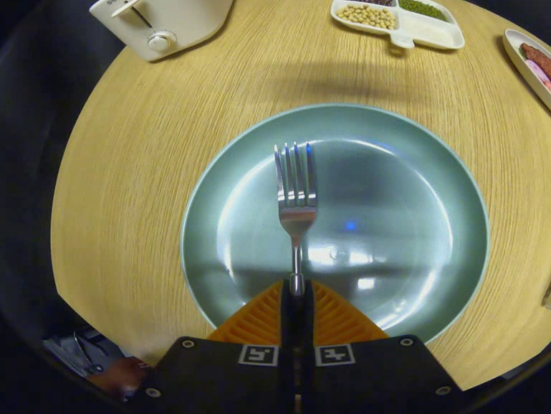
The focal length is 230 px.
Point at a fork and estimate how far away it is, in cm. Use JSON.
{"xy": [296, 185], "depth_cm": 16.5}
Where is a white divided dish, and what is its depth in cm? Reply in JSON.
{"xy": [421, 29], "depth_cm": 17.9}
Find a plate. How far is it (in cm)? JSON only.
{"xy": [395, 242], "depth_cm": 15.5}
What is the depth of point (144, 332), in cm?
17.0
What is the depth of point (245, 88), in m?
0.21
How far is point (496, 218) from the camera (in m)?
0.15
